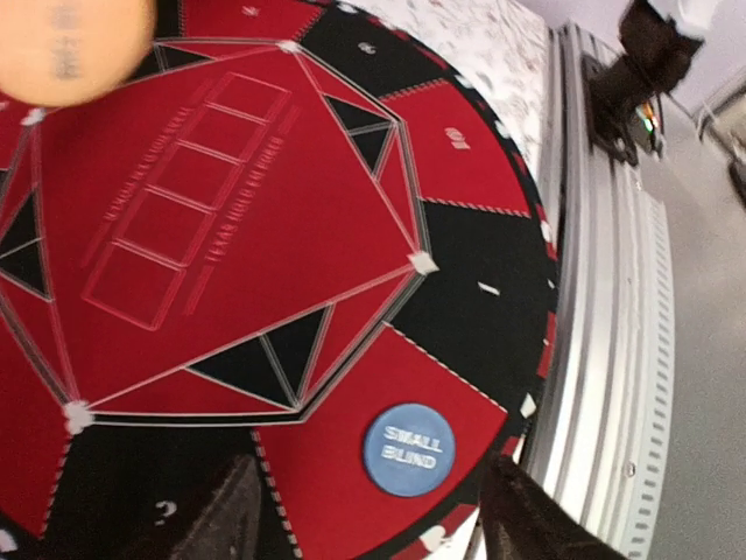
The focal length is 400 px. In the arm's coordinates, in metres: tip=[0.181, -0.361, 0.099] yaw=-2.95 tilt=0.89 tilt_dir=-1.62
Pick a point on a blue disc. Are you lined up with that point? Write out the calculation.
Blue disc: at (410, 442)
Spot straight below the gripper: (316, 458)
Error right in the picture ≈ 0.047 m
Error up in the picture ≈ 0.007 m
Picture right, in the arm's axes = (cos(yaw), sin(yaw)) = (cos(-2.95), sin(-2.95)) = (-0.982, -0.190)
Picture up, in the arm's axes = (-sin(yaw), cos(yaw)) = (0.190, -0.982)
Move = error right · picture right + error up · picture up = 0.047 · (-0.982, -0.190) + 0.007 · (0.190, -0.982) = (-0.045, -0.016) m
Target = tip + move = (0.181, -0.361) + (-0.045, -0.016) = (0.136, -0.377) m
Distance to move = √((-0.045)² + (-0.016)²) = 0.048 m
Lined up (within 0.02 m)? 0.048 ≥ 0.02, so no
